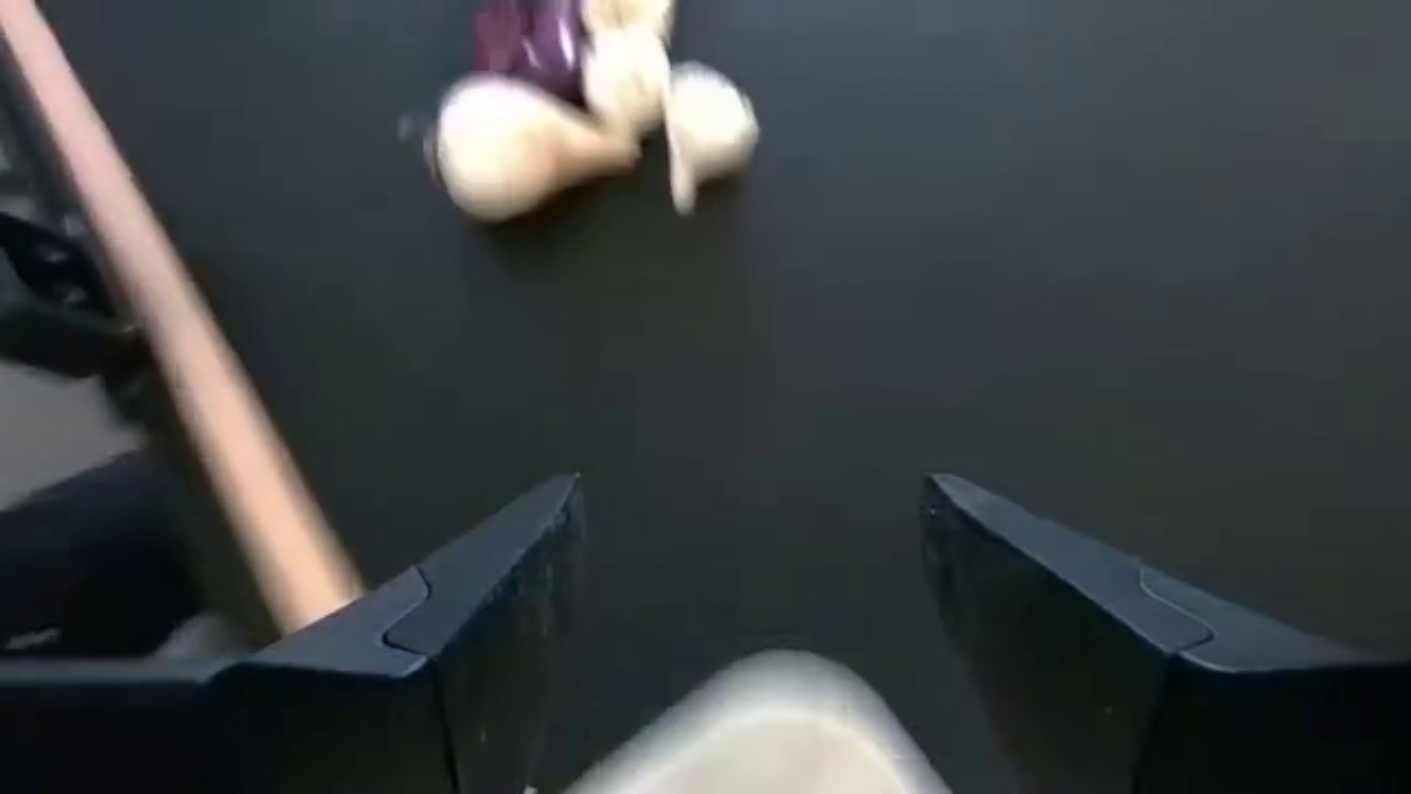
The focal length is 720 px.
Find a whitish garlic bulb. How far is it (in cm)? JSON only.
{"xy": [521, 146], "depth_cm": 24.9}
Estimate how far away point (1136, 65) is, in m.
0.28
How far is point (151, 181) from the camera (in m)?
0.30
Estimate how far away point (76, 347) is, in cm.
24.0
